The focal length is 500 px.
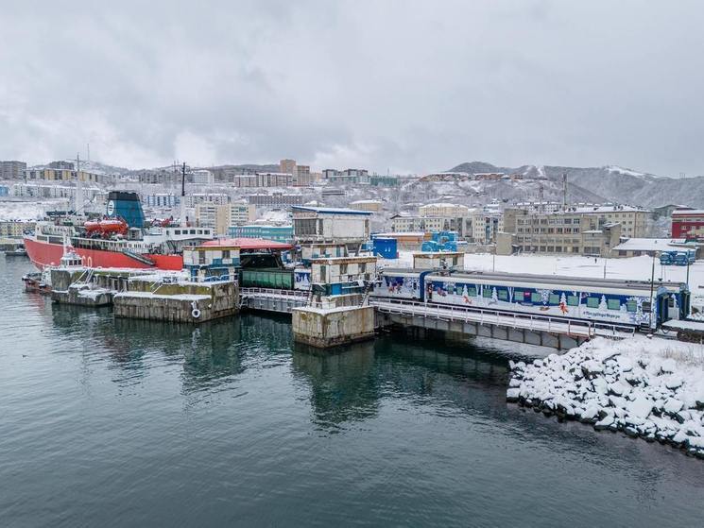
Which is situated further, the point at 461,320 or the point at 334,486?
the point at 461,320

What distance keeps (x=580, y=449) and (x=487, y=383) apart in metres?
10.8

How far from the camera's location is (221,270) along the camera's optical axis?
66046 millimetres

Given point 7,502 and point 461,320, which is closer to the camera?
point 7,502

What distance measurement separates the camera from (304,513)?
21760 millimetres

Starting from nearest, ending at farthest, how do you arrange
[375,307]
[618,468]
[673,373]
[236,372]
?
[618,468], [673,373], [236,372], [375,307]

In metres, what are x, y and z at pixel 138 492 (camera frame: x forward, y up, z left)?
(23.22, -10.61, 9.90)

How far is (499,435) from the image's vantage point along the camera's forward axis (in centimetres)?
2865

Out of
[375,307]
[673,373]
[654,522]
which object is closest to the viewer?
[654,522]

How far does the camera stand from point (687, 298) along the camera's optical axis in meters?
40.2

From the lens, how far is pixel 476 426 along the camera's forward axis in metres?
30.0

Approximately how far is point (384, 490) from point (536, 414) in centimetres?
1274

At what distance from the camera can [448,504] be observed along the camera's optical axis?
2238 centimetres

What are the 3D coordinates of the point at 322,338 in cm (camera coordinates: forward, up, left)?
(4743, -708, 277)

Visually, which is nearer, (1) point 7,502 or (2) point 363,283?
(1) point 7,502

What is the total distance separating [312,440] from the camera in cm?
2890

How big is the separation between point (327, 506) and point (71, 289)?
68.0 m

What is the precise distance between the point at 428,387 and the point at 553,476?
13446 mm

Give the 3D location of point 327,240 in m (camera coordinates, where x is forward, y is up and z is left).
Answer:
(77.75, 3.64, 3.81)

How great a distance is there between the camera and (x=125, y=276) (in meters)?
76.7

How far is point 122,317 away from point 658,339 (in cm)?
5901

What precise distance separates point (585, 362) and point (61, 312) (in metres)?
66.5

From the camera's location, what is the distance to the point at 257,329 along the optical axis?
58.3 metres
